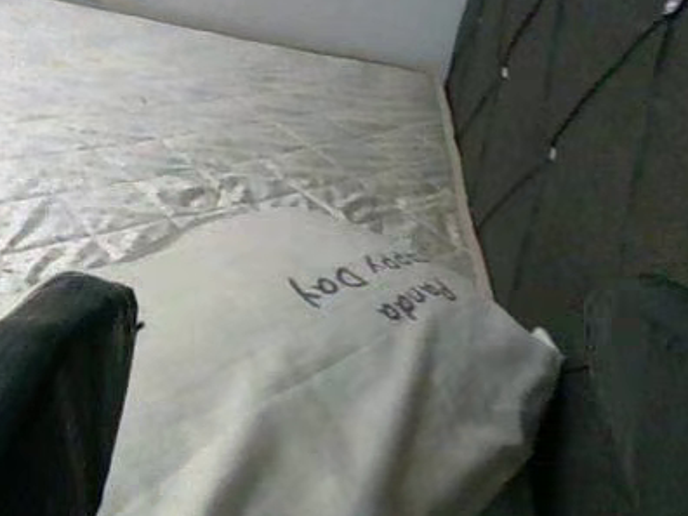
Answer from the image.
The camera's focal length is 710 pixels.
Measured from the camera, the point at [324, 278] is 18 inches away.
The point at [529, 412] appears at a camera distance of 19 inches.
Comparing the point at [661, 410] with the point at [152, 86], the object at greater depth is the point at [152, 86].
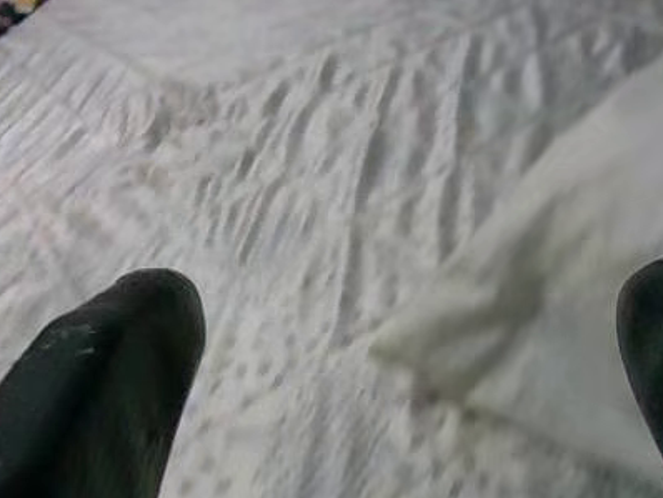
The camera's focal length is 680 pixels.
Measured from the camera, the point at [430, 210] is 19 inches away.
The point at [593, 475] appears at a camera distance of 12 inches.
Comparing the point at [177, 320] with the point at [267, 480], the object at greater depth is the point at [267, 480].
